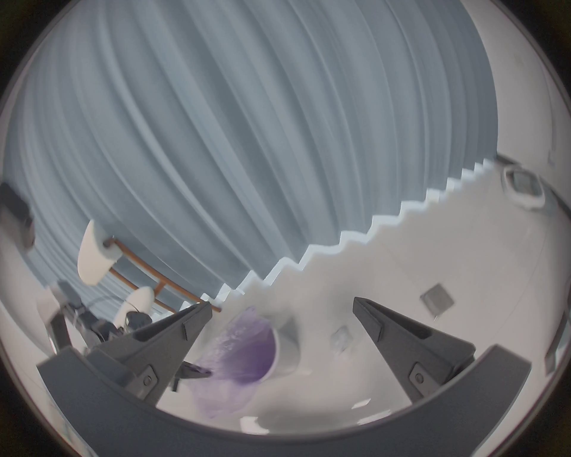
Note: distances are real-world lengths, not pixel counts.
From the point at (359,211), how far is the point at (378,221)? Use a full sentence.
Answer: A straight line from the point at (359,211) to the point at (378,221) would be 15.7 cm long.
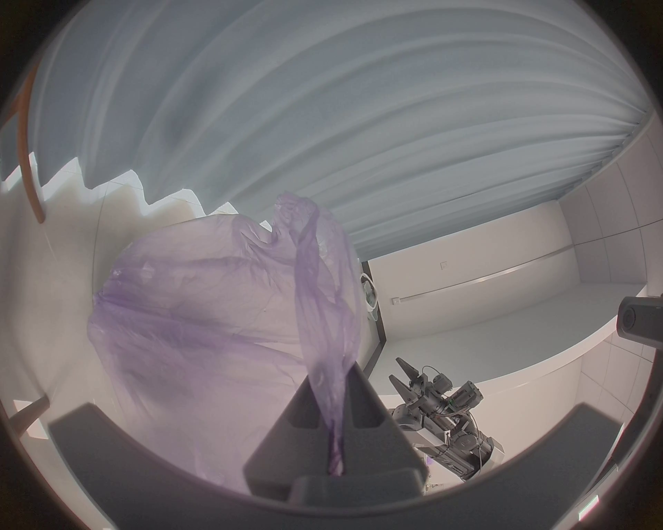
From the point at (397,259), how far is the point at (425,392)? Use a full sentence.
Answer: A straight line from the point at (397,259) to the point at (425,392) would be 179.2 cm long.
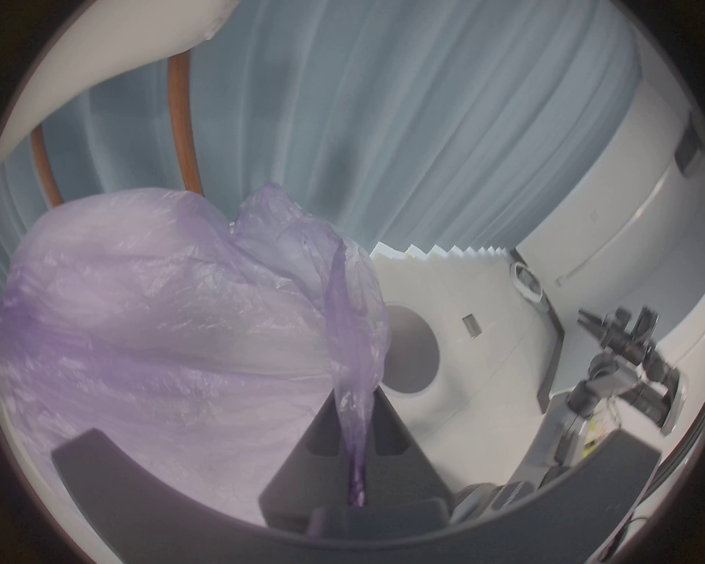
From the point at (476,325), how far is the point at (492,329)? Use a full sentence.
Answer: A straight line from the point at (476,325) to the point at (492,329) would be 15.6 cm long.
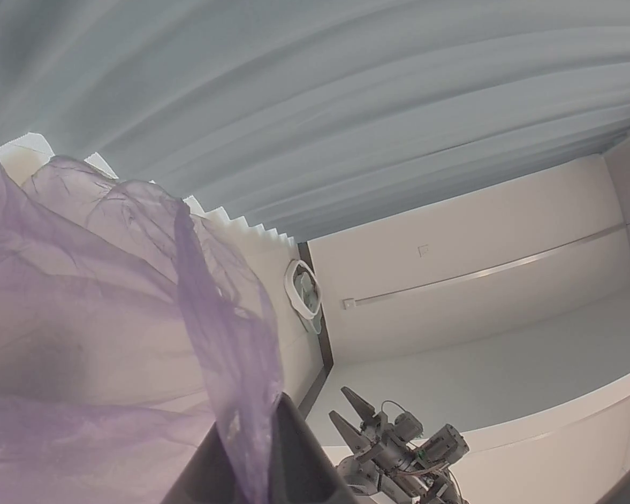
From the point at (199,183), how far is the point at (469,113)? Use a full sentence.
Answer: A straight line from the point at (199,183) to the point at (469,113) would be 86.2 cm long.
